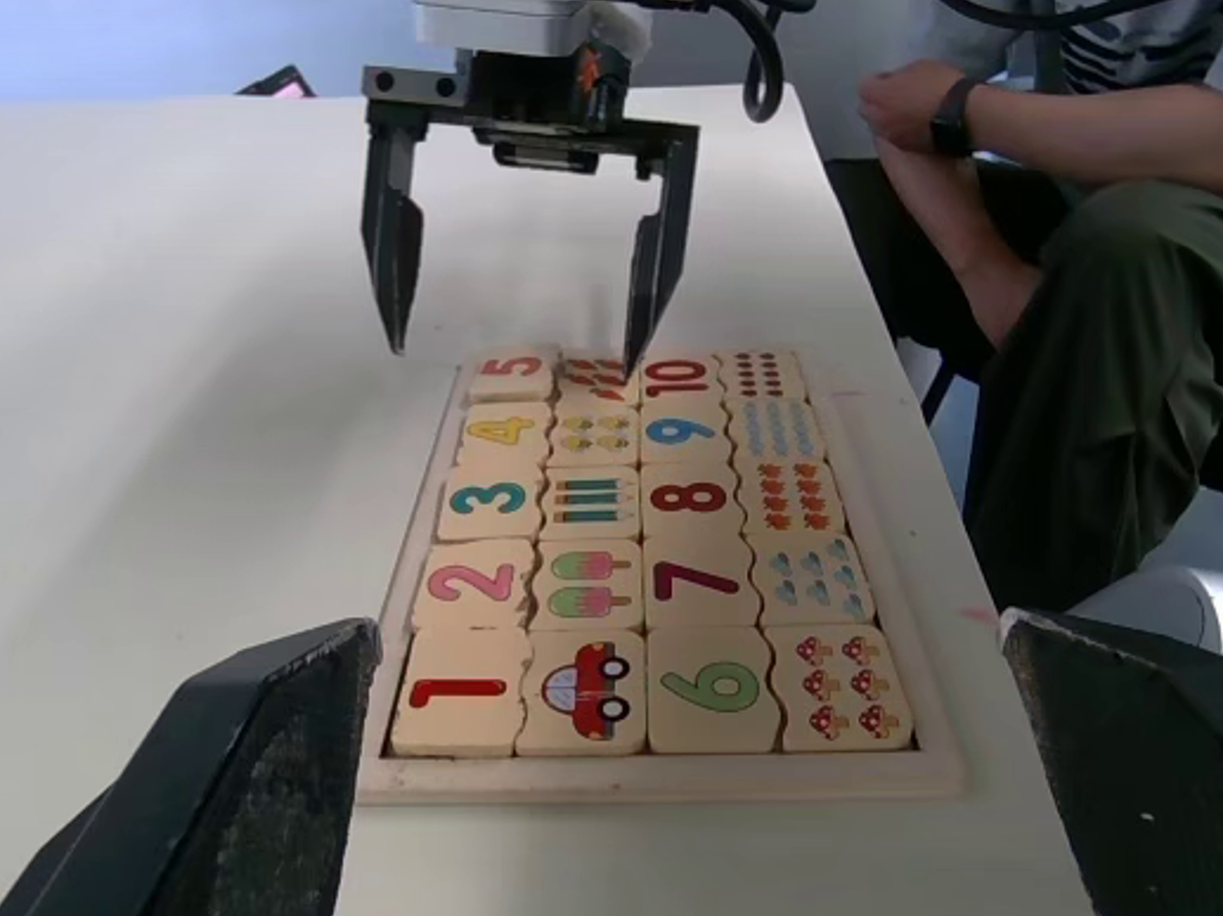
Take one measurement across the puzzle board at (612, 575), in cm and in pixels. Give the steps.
True span: about 13.4 cm
Edge pixels: (396, 575), (895, 575)
Span in the image = 895 - 396 = 499 px
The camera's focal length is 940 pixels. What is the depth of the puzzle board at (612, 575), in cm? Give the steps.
Depth = focal length * true span / span in the image = 940 * 13.4 / 499 = 25.2 cm
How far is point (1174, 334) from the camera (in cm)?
77.0
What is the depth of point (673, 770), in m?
0.200
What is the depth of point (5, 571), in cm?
26.6
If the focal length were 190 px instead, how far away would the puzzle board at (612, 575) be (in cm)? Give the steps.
Depth = focal length * true span / span in the image = 190 * 13.4 / 499 = 5.1 cm
